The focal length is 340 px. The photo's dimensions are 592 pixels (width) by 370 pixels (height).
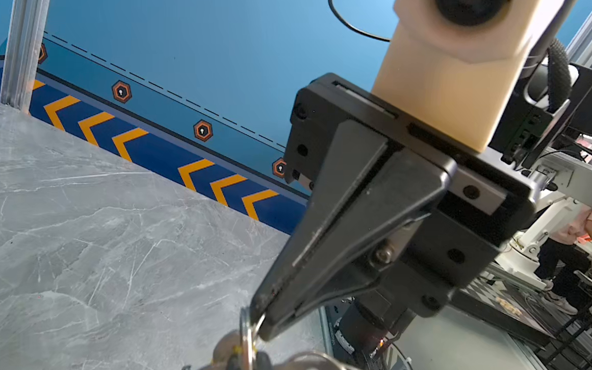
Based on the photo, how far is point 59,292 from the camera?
0.368 meters

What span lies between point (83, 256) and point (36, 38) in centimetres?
50.7

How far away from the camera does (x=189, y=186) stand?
0.792 m

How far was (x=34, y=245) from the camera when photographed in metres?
0.400

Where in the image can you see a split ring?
[247,326]

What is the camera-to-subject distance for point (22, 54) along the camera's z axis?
0.641 metres

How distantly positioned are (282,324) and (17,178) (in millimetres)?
565

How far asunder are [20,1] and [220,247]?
0.606 meters

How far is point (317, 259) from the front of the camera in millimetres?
117

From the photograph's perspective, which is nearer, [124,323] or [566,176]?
[124,323]

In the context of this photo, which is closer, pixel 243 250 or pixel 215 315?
pixel 215 315

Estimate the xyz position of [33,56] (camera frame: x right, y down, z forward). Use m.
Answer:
(-0.562, -0.256, 0.656)

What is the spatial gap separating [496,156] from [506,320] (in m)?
0.916

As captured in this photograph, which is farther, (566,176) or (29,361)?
(566,176)

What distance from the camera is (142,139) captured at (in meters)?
0.746

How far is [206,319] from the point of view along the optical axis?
1.492 ft

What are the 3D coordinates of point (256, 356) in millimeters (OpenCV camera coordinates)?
(-11, 42, 90)

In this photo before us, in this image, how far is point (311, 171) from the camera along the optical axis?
0.187 metres
